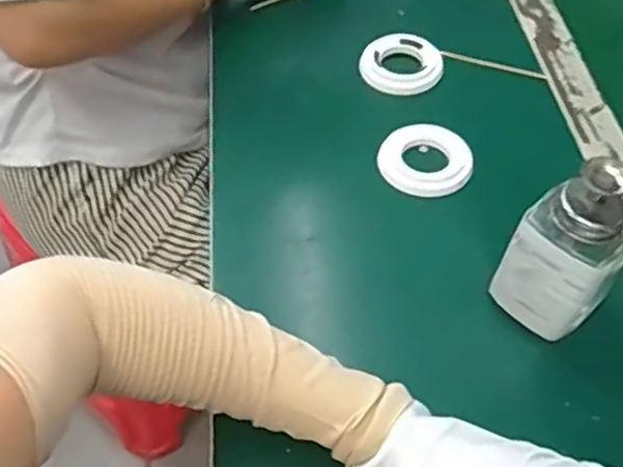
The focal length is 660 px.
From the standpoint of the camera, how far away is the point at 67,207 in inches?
28.87

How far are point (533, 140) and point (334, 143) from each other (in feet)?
0.708

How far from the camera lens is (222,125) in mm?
781

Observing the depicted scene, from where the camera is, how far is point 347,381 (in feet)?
1.170

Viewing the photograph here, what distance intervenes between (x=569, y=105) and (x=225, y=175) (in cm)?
38.9

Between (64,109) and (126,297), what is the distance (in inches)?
15.98

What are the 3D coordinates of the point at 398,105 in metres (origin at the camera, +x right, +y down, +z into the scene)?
(0.096, -0.143, 0.751)

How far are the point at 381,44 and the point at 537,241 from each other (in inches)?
11.60

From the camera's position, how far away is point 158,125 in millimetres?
739

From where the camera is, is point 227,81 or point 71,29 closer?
point 71,29

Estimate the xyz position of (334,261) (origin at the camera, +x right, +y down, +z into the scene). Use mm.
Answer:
(28, 35, 824)

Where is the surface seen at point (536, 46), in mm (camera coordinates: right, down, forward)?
(213, -178, 650)

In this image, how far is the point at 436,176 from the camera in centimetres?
52.3

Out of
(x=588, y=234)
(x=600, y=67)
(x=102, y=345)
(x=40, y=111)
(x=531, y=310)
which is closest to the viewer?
(x=102, y=345)

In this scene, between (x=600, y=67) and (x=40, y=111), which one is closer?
(x=40, y=111)

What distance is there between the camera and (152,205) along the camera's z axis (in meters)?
0.737

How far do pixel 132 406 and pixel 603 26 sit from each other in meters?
1.137

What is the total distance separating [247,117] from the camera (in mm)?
771

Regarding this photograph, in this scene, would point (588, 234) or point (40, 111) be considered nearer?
point (588, 234)

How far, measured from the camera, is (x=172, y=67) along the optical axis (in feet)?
2.388

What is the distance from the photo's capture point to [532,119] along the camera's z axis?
71.6 centimetres

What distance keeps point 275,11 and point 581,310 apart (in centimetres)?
44.7

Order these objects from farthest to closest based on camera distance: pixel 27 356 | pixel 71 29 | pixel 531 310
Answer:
pixel 71 29
pixel 531 310
pixel 27 356
